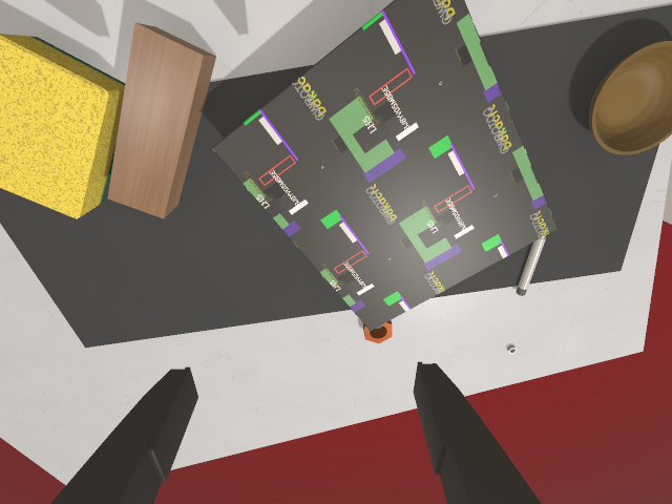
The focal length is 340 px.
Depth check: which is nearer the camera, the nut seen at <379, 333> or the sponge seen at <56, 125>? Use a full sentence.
Comparing the nut seen at <379, 333> with the sponge seen at <56, 125>, the nearer to the camera is the sponge.
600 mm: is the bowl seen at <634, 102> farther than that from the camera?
no
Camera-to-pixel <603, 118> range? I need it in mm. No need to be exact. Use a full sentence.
Relative to the camera, pixel <603, 118> sits at a depth of 304 mm.
